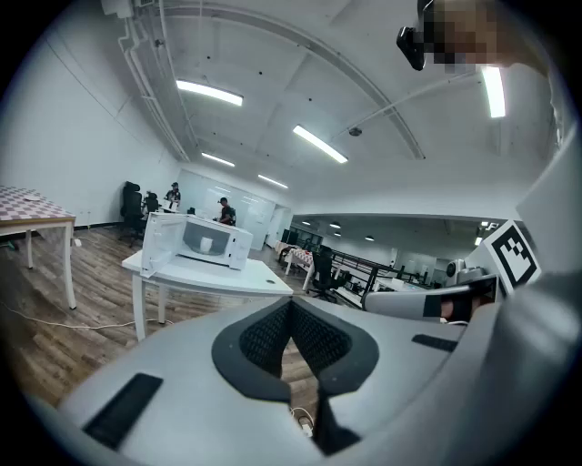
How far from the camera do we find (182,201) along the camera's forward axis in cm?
468.5

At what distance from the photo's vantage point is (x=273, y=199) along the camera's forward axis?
6217mm

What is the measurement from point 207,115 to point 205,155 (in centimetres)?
139.3

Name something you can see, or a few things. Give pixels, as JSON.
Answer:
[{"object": "microwave", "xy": [214, 241]}]

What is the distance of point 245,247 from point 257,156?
516.8 cm

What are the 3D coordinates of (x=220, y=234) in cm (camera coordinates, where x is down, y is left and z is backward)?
(2.7, 52.1, -96.4)

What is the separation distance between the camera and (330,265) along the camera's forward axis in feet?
7.345

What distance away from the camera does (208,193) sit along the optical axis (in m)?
5.134

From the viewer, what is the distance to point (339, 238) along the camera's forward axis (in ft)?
22.674

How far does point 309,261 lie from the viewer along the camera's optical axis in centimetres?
292.3

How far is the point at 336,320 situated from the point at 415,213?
312.7 cm

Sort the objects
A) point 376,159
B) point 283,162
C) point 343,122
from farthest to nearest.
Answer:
point 283,162 > point 376,159 > point 343,122

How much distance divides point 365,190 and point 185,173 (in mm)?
6621

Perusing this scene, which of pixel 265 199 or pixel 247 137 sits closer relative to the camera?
pixel 247 137

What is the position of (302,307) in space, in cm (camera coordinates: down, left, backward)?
(5.5, -0.9, -9.1)

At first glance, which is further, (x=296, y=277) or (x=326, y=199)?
(x=326, y=199)

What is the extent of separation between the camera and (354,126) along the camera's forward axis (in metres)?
1.692

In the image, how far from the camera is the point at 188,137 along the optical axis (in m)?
3.790
